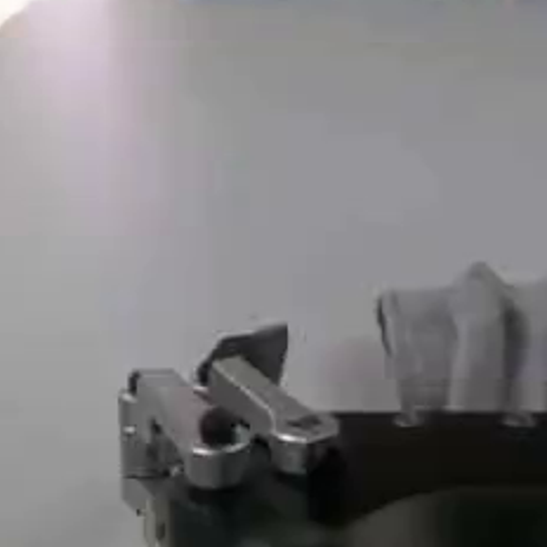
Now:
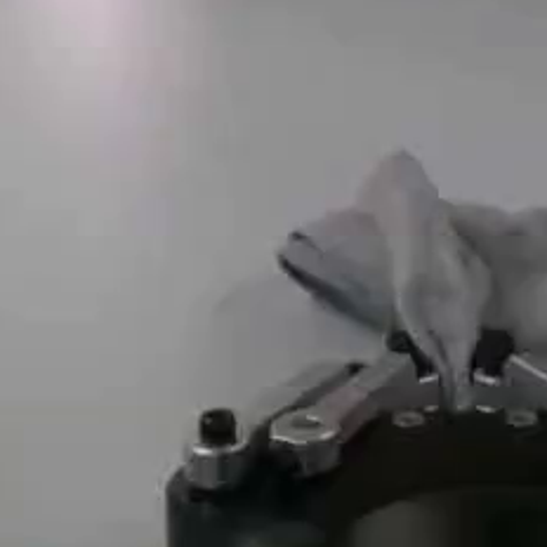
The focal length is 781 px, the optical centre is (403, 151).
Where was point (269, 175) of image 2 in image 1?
[311, 275]
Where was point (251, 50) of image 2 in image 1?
[271, 141]
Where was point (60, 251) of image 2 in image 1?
[127, 376]
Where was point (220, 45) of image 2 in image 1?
[241, 139]
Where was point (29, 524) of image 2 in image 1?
out of view
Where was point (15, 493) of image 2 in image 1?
out of view
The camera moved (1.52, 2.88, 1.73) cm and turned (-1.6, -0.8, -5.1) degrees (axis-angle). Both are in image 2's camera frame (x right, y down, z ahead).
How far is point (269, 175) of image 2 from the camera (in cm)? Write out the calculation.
Same point in image 1: (311, 275)
Lens distortion: small
Corrected for the turn = (311, 275) rotated by (1.6, 0.8, 5.1) degrees = (313, 244)
Disparity in y = 244 - 175 = 69 px
Pixels from centre = 244 - 151 = 93 px
Depth = (focal length × move down - pixels from centre × move ahead) / disparity = (781 × 2.88 - 93 × 1.73) / 69 = (2249.28 - 160.89) / 69 = 2088.39 / 69 = 30.3 cm
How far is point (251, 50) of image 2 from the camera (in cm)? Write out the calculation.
Same point in image 1: (271, 141)
Lens distortion: small
Corrected for the turn = (271, 141) rotated by (1.6, 0.8, 5.1) degrees = (284, 108)
Disparity in y = 108 - 50 = 58 px
Pixels from centre = 108 - 151 = -43 px
Depth = (focal length × move down - pixels from centre × move ahead) / disparity = (781 × 2.88 - (-43) × 1.73) / 58 = (2249.28 - (-74.39)) / 58 = 2323.67 / 58 = 40.1 cm
